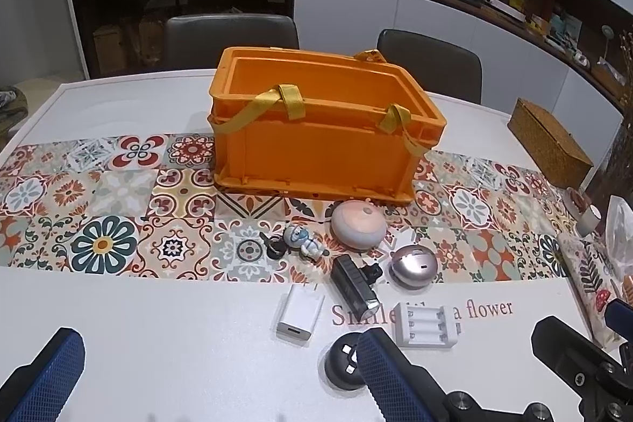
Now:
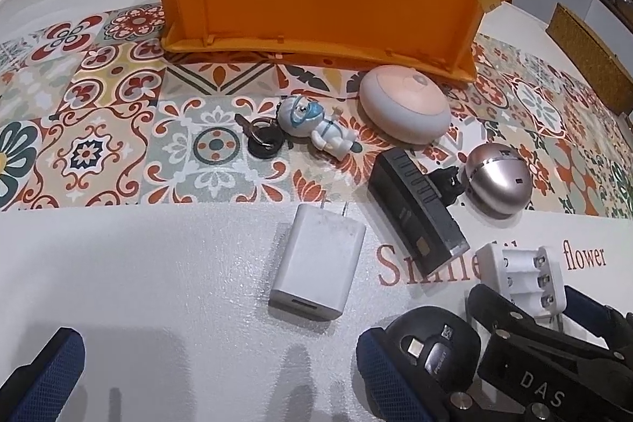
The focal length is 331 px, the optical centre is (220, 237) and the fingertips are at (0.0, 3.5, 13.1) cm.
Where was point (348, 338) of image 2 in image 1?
[315, 349]
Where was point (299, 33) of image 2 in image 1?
[299, 178]
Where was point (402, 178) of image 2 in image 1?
[346, 271]
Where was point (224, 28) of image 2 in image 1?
[254, 172]
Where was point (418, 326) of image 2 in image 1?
[348, 340]
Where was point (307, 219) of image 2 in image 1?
[295, 292]
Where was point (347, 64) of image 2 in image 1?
[327, 197]
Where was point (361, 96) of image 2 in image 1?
[332, 221]
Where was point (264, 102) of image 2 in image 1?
[276, 224]
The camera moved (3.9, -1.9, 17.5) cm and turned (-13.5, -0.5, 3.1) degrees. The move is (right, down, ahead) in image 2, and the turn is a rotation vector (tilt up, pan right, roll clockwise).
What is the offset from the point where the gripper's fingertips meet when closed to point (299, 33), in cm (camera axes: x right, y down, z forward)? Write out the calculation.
Same point in image 1: (299, 178)
Lens distortion: too large to triangulate
Depth ≈ 22.8 cm
Right of the camera ≈ 6.4 cm
Down from the camera ≈ -16.7 cm
From the fingertips = (right, down, depth) - fingertips = (6.4, -16.7, 22.8) - (0.0, 3.5, 13.1) = (6.4, -20.2, 9.7) cm
Between the fingers? no
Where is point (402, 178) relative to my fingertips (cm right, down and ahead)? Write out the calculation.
Same point in image 1: (346, 271)
Lens distortion: too large to triangulate
Depth ≈ 15.6 cm
Right of the camera ≈ 9.7 cm
Down from the camera ≈ -3.2 cm
From the fingertips = (right, down, depth) - fingertips = (9.7, -3.2, 15.6) - (0.0, 3.5, 13.1) = (9.7, -6.7, 2.5) cm
Between the fingers? no
